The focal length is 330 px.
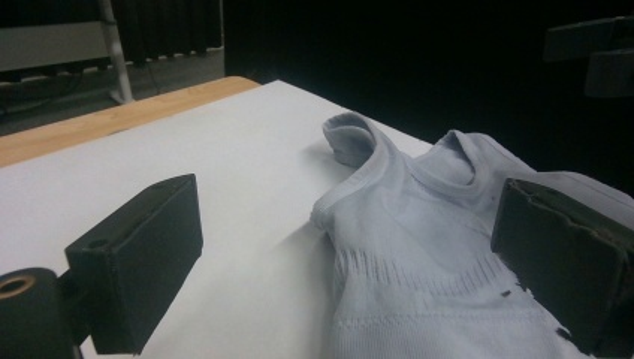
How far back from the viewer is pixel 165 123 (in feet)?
1.258

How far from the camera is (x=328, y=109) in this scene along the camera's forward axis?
46.7 cm

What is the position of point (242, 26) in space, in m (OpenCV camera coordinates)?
(-0.297, -0.618, 1.296)

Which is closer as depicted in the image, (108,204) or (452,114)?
(108,204)

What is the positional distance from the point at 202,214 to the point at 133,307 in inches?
8.64

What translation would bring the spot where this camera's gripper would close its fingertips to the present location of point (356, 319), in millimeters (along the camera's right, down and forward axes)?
(12, 75, 68)

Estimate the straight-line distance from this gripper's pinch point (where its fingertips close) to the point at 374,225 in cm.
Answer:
11.5

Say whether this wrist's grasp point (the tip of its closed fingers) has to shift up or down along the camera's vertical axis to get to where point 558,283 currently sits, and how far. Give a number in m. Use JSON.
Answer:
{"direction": "down", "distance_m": 0.020}

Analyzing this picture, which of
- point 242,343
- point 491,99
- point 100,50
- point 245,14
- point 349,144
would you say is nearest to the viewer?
point 242,343

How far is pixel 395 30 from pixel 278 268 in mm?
707

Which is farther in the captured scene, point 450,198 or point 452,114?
point 452,114

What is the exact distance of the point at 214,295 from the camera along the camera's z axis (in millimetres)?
218

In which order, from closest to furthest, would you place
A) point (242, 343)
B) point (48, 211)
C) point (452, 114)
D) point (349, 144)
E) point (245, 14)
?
point (242, 343) < point (48, 211) < point (349, 144) < point (452, 114) < point (245, 14)

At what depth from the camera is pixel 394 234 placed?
0.727ft

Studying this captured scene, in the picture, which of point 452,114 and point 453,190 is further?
point 452,114

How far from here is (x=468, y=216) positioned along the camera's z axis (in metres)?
0.287

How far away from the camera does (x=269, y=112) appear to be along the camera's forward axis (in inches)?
17.28

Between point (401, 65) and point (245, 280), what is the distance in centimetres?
69.9

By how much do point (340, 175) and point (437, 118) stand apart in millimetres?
493

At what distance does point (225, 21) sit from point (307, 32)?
1.734ft

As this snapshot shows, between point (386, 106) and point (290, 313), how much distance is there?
71.2cm

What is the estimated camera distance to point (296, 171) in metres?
0.343

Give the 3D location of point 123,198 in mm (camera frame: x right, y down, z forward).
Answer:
(-166, 15, 277)

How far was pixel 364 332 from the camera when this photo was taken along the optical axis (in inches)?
6.92

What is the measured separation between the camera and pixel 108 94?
170.5cm

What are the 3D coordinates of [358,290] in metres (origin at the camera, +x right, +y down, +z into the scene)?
(0.024, 0.064, 0.188)

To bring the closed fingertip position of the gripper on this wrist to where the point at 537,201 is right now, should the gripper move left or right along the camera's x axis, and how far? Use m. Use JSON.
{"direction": "right", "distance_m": 0.042}
